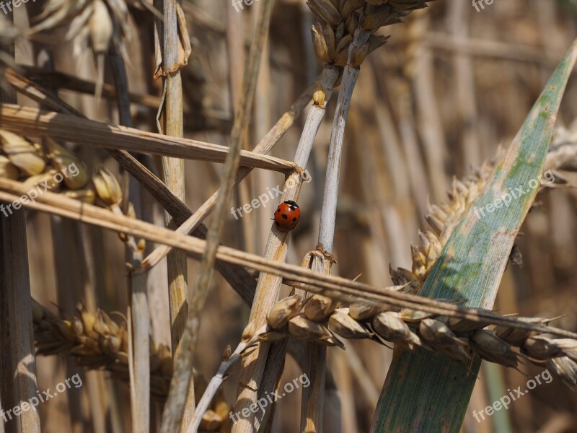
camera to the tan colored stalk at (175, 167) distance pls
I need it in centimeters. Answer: 20.3 centimeters from the camera.
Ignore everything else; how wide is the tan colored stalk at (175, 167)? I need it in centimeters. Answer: It measures about 0.5 centimeters.
